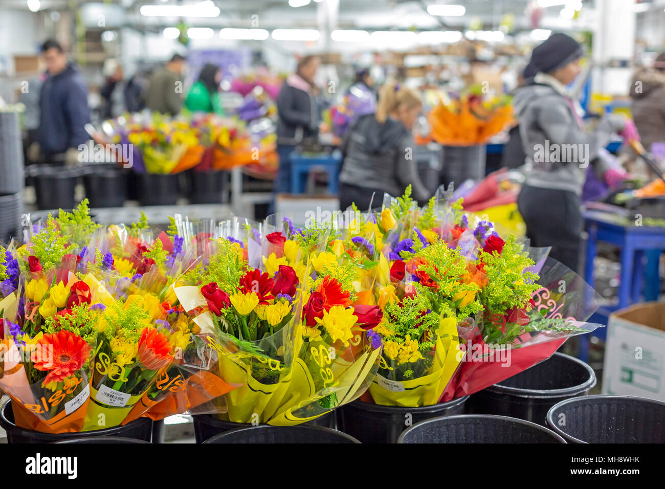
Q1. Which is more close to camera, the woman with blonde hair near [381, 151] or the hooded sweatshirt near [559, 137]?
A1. the hooded sweatshirt

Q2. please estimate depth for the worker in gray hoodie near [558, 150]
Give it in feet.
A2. 13.8 ft

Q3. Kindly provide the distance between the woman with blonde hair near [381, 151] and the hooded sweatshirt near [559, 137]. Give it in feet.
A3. 3.3 ft

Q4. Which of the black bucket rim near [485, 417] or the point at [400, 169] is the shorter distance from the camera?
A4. the black bucket rim near [485, 417]

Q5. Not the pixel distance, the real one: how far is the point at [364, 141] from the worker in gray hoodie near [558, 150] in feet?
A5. 3.5 ft

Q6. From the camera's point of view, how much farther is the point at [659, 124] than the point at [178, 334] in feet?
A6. 10.7 ft

